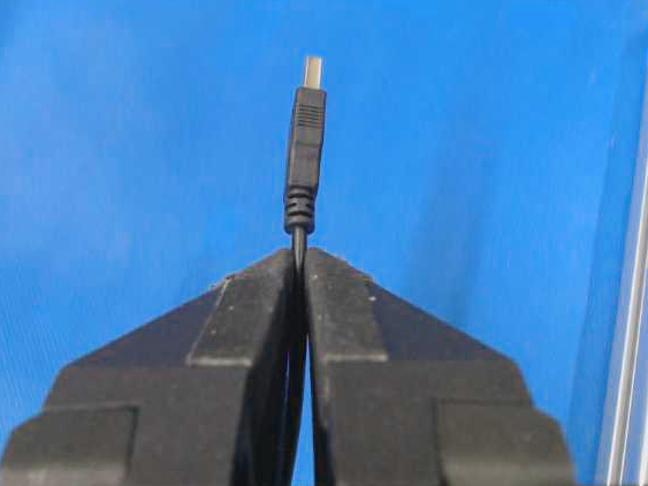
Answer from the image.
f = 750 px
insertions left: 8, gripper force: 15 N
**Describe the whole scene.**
Two dark gripper fingers reach in from the bottom of the view and hold a black cable, with its connector pointing away from them. Behind it is a plain blue surface. A pale, straight strip runs along the right side.

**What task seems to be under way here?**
The gripper seems to be handling a cable, perhaps to plug it in.

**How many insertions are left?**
There are 8 insertions left.

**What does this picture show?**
A black cable with a small metal-tipped connector is held between two dark gripper fingers above a blue surface.

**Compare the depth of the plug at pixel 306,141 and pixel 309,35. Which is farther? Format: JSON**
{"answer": "pixel 309,35"}

